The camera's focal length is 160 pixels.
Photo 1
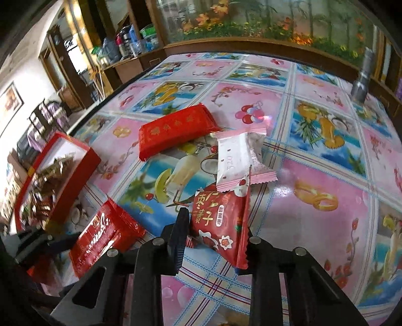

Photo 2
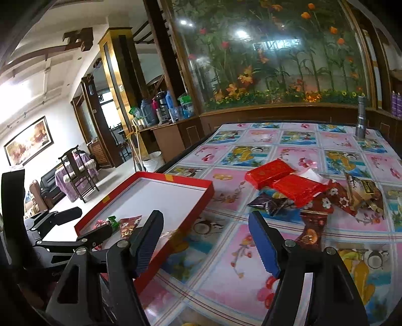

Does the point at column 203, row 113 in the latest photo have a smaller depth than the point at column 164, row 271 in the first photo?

no

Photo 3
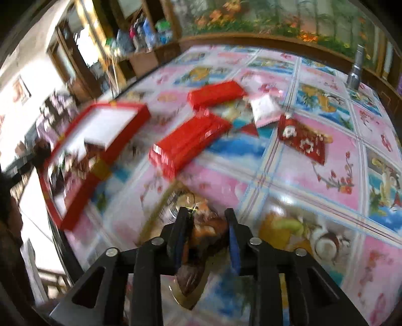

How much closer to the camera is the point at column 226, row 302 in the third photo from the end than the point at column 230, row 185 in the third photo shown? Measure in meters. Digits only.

0.08

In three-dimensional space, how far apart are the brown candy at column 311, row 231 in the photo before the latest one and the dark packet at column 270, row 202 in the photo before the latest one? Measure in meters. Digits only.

0.09

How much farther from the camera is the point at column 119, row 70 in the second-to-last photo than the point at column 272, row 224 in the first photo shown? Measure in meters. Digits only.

1.44

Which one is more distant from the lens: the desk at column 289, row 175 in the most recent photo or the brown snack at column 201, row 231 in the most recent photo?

desk

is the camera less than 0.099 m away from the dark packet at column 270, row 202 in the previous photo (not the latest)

no

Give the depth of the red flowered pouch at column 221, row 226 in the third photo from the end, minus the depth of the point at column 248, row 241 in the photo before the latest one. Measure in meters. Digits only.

-0.12

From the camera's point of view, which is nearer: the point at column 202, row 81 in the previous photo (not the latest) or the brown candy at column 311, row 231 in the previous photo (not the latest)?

brown candy at column 311, row 231 in the previous photo (not the latest)

